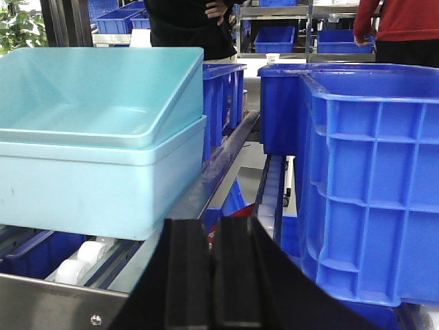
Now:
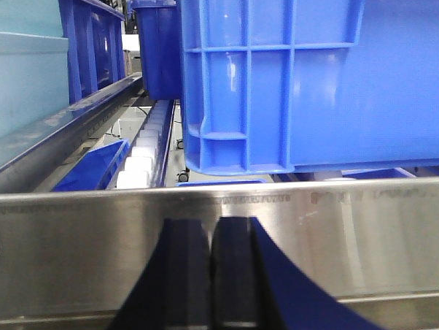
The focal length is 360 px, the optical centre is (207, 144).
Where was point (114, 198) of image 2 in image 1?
hidden
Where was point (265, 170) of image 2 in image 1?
[373, 300]
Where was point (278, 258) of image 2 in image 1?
on the gripper
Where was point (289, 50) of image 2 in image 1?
[404, 211]
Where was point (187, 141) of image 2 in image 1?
[305, 258]
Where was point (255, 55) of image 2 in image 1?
[373, 210]
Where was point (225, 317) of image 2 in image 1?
on the gripper
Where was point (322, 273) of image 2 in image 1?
out of view
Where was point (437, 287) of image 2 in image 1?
out of view
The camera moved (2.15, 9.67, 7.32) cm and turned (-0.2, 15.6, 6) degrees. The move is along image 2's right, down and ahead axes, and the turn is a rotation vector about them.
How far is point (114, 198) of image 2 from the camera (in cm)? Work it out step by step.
Match in image 1: hidden, so can't triangulate
Estimated depth ≈ 19.5 cm
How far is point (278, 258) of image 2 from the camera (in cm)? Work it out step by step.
Match in image 1: it moves with the camera, so can't triangulate
Estimated depth ≈ 8.8 cm
